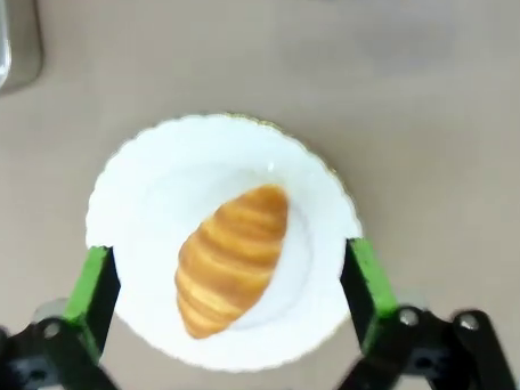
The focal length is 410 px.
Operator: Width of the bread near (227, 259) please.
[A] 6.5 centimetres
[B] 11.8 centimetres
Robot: A
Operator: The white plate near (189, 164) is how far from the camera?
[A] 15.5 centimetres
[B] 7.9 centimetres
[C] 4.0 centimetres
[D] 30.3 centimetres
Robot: D
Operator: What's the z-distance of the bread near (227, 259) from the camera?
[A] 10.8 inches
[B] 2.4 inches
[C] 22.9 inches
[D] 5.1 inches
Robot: A
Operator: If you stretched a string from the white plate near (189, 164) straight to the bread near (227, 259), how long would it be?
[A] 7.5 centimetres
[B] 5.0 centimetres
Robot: A
